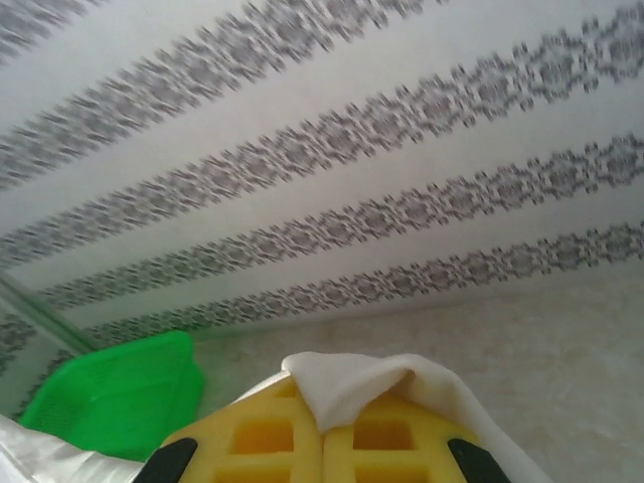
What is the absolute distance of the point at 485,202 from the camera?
0.51 metres

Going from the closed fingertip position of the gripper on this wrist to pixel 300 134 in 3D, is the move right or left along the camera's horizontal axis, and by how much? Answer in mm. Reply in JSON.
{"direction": "left", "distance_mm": 28}

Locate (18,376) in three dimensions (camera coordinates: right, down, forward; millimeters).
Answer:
(-612, 264, 789)

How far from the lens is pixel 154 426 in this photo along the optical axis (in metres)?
0.72

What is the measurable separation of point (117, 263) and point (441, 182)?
1.886ft

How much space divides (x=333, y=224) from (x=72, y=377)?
68.1cm

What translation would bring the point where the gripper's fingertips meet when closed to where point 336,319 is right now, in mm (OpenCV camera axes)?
(26, 100, 637)

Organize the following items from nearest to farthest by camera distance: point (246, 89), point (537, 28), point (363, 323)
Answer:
point (537, 28)
point (246, 89)
point (363, 323)

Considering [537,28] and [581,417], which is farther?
[581,417]

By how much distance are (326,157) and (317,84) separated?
94mm

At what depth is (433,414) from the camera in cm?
7.2

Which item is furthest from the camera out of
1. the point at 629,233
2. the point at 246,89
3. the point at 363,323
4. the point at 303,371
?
the point at 363,323

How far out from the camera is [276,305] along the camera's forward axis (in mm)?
730

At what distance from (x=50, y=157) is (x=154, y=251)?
0.20m

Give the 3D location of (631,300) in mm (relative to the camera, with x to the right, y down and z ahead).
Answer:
(421, 74, 533)

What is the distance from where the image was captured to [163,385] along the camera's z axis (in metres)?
0.79

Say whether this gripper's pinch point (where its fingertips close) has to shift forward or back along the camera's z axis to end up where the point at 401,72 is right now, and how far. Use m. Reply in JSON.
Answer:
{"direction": "forward", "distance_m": 0.327}

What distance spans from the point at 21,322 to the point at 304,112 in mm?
767

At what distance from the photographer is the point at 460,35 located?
387 millimetres

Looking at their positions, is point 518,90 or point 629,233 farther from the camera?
point 629,233

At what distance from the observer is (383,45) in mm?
404

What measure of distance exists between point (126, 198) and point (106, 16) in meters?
0.26

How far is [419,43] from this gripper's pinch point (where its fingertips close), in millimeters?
399

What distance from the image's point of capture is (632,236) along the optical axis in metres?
0.51

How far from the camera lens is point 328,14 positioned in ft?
1.29

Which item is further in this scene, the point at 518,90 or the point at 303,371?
the point at 518,90

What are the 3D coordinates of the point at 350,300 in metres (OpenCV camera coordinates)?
(0.049, 0.094, 0.687)
